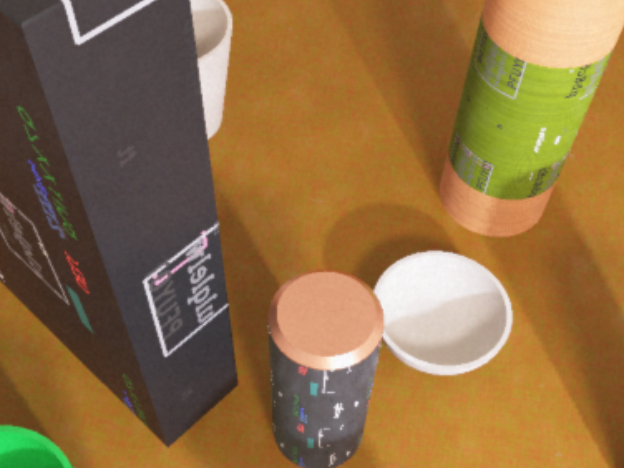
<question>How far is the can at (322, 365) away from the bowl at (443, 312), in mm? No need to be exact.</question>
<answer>Somewhere around 185 mm.</answer>
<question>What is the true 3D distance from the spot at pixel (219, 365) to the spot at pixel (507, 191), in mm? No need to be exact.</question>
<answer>Around 217 mm.</answer>
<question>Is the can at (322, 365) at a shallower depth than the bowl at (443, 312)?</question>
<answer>Yes.</answer>
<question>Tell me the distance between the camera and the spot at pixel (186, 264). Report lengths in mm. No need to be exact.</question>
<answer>Estimated at 347 mm.</answer>
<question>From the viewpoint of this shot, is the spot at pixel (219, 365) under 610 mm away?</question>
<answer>Yes.</answer>
